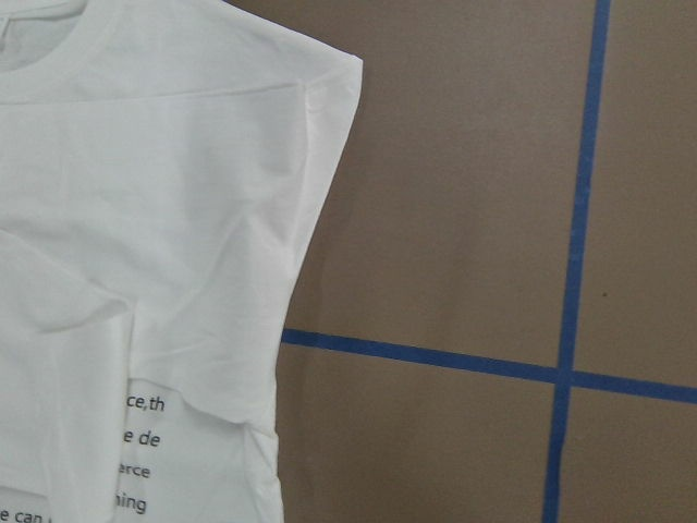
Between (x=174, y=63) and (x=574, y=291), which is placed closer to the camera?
(x=574, y=291)

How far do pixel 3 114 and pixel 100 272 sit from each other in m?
0.139

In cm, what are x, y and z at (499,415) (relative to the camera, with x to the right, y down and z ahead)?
(9.7, 10.1, 32.5)

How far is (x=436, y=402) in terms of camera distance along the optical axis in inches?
12.93

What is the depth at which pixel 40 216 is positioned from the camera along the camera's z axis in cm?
35.0

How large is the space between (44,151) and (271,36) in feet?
0.593

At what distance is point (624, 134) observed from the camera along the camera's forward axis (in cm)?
33.9

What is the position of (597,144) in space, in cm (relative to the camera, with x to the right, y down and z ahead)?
(16.7, -7.8, 33.9)

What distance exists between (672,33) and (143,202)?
382mm

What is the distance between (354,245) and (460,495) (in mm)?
175

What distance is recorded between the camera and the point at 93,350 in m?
0.334

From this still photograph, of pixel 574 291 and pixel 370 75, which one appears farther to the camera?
pixel 370 75

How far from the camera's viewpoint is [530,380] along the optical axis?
1.071 ft

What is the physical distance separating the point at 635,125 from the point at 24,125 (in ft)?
1.396

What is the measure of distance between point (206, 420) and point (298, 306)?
3.71 inches

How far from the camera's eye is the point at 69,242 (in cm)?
34.6

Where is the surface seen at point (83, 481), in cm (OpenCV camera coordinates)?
(-17.4, 14.4, 32.7)

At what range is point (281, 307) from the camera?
0.326 metres

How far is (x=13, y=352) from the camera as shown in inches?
13.35

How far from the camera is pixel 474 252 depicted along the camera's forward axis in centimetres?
33.7

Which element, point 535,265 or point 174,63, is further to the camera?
point 174,63
